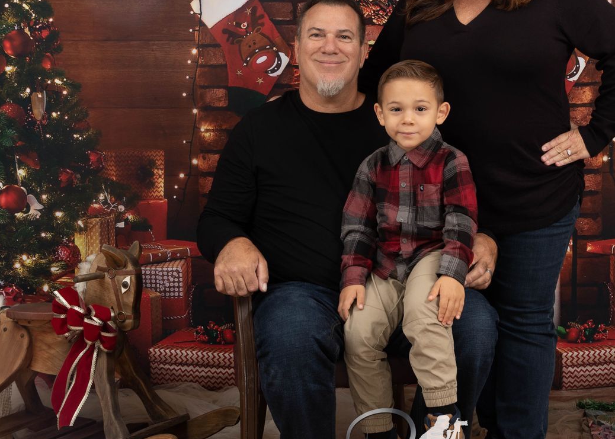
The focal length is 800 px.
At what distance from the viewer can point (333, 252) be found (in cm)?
210

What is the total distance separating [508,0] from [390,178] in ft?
1.73

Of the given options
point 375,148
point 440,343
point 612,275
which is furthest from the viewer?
point 612,275

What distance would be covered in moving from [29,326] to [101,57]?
1.22 m

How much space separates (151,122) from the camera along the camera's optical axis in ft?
10.6

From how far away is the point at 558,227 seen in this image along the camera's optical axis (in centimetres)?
203

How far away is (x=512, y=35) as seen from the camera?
1.92m

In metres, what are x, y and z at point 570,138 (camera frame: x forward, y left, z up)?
(1.96, -0.67, 0.21)

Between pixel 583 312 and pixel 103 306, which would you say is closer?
pixel 103 306

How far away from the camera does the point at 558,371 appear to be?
2987mm

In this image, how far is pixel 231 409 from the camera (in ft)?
8.16

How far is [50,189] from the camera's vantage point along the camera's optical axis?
320 cm

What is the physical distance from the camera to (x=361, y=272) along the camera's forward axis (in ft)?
6.43

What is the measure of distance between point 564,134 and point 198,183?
66.0 inches

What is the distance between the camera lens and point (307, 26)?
2126 millimetres

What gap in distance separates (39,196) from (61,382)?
1.07 meters

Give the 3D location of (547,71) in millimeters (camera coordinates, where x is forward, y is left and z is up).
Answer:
(1939, -599, 369)

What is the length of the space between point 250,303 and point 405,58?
0.74m

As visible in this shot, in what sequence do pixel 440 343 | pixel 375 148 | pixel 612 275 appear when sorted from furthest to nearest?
pixel 612 275 → pixel 375 148 → pixel 440 343

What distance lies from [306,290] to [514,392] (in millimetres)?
615

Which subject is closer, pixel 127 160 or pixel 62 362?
pixel 62 362

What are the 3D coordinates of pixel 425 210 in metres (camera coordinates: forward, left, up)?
(1.96, -0.29, 0.02)

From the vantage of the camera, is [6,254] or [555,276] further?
[6,254]
